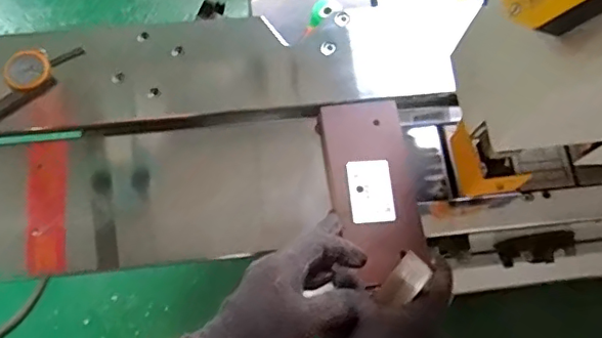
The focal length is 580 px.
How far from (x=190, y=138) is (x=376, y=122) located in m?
1.96

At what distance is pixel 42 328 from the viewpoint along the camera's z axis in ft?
4.59

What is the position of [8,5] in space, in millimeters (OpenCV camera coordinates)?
(-886, -494, 1700)

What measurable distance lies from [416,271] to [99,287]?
43.40 inches

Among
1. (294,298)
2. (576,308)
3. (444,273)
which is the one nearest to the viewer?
(294,298)

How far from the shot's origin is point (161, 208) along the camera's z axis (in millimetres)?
2573

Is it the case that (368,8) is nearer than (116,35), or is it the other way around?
(116,35)

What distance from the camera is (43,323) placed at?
4.591 feet

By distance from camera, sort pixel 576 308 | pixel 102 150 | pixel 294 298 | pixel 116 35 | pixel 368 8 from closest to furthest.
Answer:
pixel 294 298
pixel 116 35
pixel 368 8
pixel 576 308
pixel 102 150

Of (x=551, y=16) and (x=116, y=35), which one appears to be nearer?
(x=551, y=16)

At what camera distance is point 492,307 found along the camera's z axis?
4.685ft

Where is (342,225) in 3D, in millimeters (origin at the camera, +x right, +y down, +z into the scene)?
(39, 53, 552)

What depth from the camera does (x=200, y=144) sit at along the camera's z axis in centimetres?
248.7

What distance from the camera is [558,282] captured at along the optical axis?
1370 mm

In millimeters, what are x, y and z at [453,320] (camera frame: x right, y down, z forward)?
(368, 365, 1440)

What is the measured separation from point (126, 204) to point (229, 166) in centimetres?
48.6

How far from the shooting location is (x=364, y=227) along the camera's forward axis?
554 mm

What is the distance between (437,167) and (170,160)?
6.744 ft

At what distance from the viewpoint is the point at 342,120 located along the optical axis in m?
0.59

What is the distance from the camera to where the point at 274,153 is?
2539 millimetres

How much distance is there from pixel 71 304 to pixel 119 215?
117.3 centimetres

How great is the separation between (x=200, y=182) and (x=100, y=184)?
0.43 metres

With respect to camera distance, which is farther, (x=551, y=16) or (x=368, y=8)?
(x=368, y=8)
